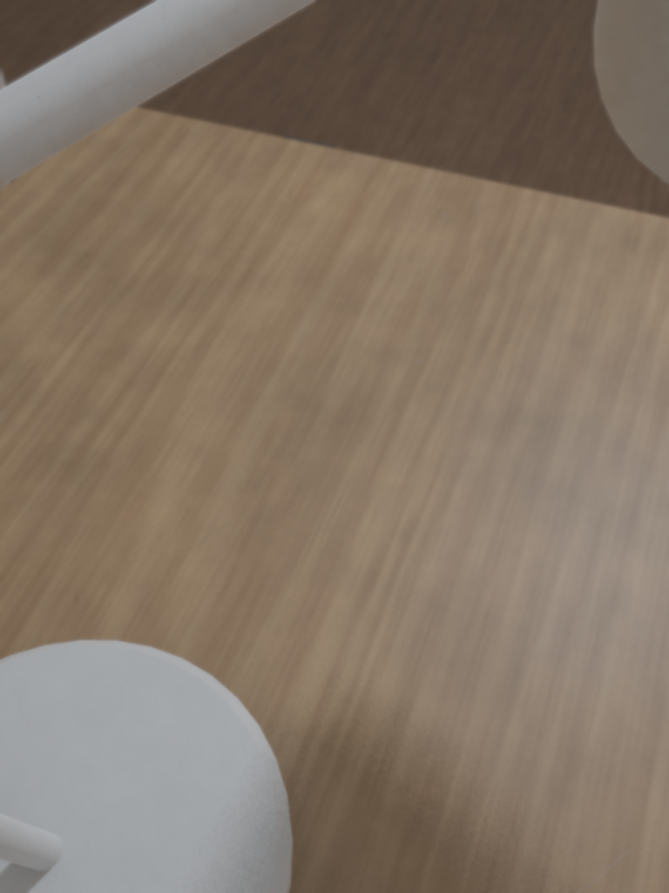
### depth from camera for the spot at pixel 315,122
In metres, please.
About 1.999m.

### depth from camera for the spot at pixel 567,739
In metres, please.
About 0.364m.

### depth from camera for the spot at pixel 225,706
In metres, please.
About 0.354m.

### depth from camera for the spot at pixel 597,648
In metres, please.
About 0.388m.

